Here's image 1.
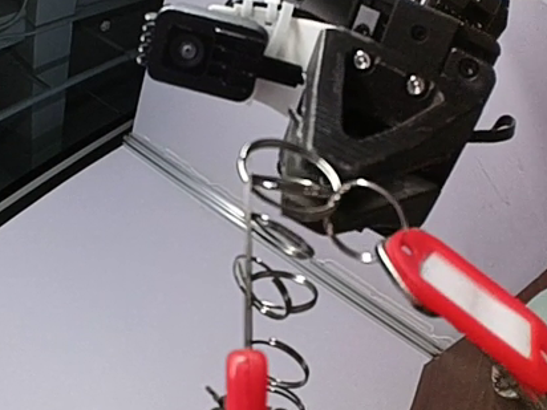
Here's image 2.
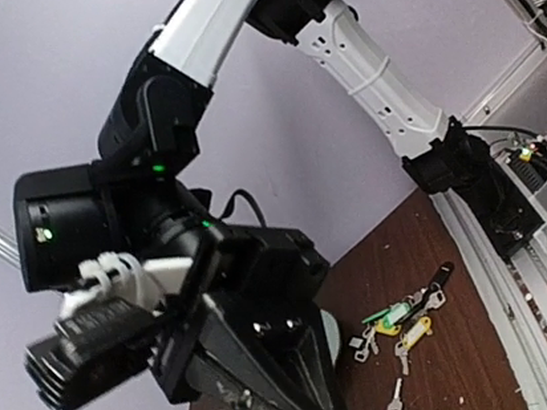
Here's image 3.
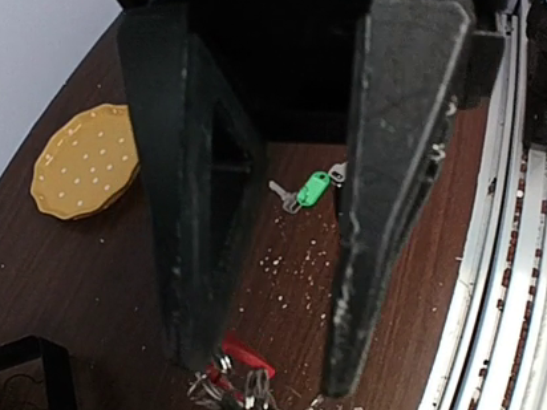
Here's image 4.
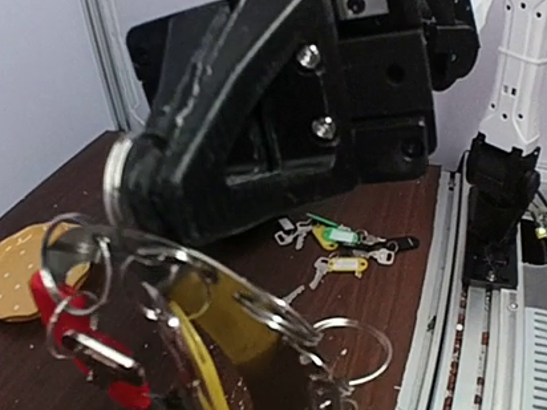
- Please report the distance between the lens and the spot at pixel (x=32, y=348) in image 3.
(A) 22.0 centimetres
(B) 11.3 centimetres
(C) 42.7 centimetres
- C
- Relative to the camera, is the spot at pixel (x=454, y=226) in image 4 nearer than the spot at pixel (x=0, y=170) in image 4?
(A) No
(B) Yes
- B
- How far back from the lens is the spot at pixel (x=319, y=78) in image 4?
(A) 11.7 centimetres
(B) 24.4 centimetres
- A
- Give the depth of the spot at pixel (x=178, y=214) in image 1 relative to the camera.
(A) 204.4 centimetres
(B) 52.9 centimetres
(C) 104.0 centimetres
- C
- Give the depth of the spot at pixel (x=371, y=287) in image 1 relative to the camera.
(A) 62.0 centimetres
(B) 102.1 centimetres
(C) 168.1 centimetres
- B
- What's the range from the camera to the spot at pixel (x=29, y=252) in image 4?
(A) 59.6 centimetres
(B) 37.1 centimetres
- A
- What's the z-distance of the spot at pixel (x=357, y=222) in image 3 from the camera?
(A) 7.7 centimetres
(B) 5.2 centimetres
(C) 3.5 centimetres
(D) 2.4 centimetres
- A
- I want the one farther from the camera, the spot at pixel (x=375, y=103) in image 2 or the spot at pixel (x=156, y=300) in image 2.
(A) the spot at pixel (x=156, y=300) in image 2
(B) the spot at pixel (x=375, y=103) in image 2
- B
